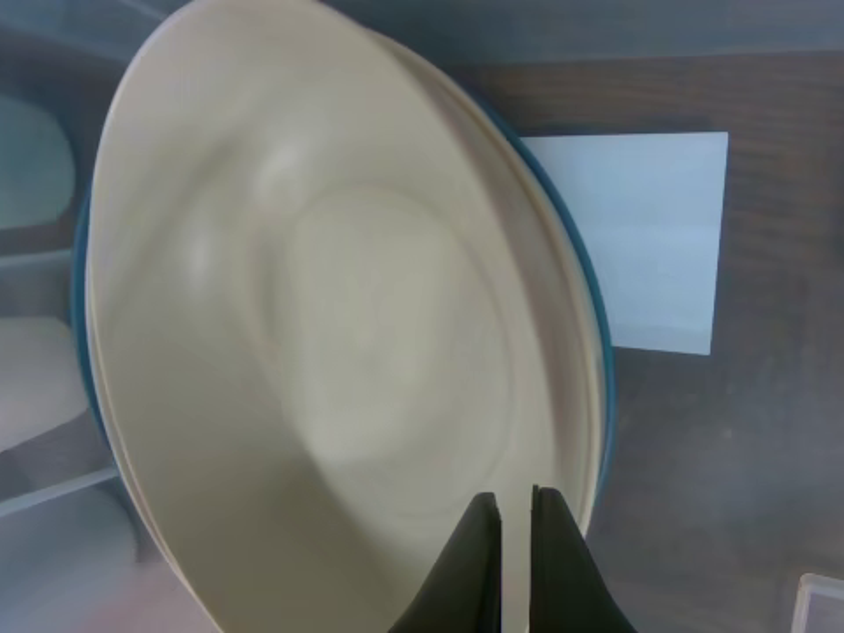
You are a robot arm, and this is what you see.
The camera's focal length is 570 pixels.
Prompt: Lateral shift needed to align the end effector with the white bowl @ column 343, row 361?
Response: Around 6.0 centimetres to the left.

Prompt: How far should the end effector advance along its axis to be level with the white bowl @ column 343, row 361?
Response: About 11.7 centimetres.

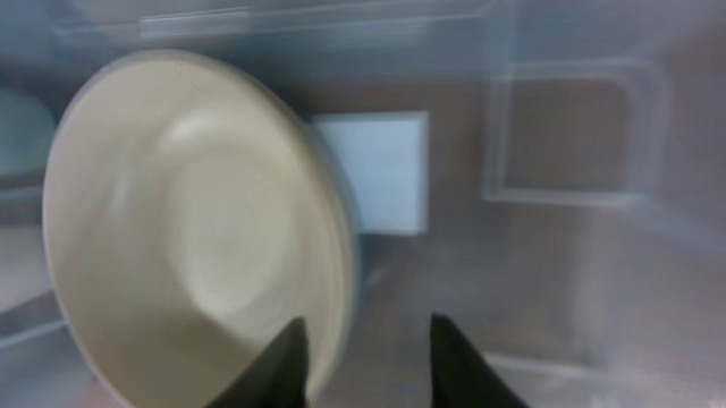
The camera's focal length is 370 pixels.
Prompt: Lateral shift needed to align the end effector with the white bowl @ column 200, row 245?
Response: Around 10.9 centimetres to the left.

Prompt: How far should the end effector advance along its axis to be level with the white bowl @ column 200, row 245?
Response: About 14.1 centimetres.

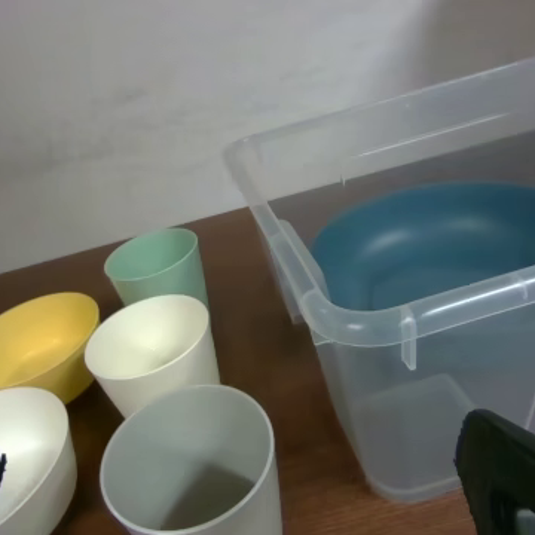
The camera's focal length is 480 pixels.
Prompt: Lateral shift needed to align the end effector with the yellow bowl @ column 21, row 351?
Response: Around 19.0 centimetres to the left.

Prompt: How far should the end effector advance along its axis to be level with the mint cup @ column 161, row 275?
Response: About 23.3 centimetres.

